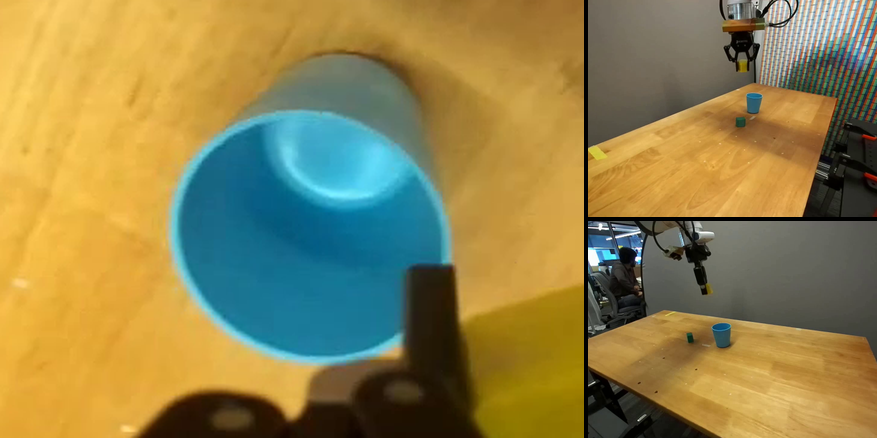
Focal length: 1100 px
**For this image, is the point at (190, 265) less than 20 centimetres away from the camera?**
no

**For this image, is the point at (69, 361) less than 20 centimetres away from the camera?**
no

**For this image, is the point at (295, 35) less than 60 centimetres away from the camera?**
yes

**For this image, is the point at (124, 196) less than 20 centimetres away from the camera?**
no

